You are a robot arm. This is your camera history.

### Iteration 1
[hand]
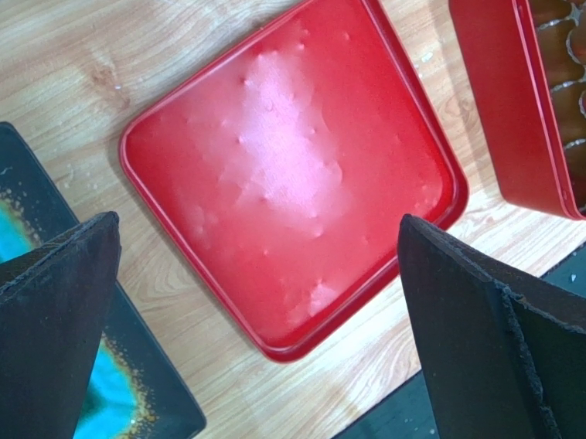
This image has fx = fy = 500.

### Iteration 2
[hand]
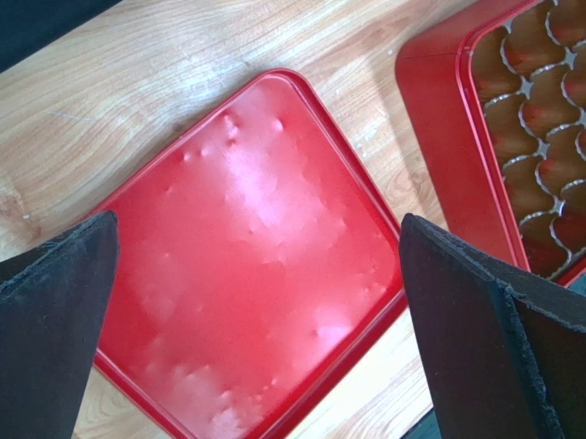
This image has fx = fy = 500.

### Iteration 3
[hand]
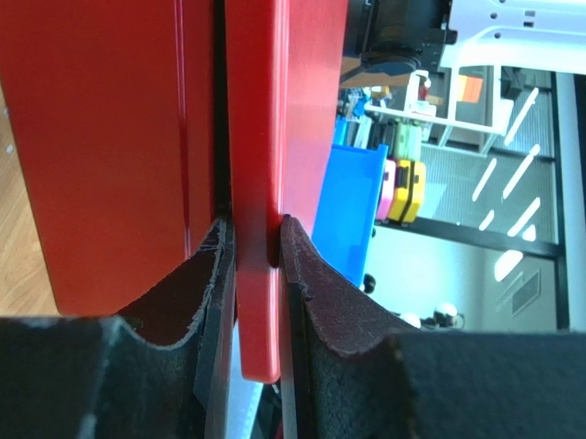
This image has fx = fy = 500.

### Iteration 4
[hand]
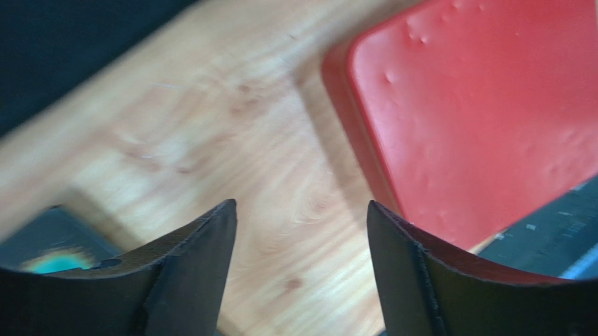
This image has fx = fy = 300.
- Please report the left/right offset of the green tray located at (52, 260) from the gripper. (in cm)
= left: 17.0
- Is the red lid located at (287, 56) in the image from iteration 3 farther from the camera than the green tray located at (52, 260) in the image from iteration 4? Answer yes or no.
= no
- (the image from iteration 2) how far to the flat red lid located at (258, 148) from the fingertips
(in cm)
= 14.4
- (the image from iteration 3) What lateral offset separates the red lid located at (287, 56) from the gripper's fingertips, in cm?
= right: 0.7
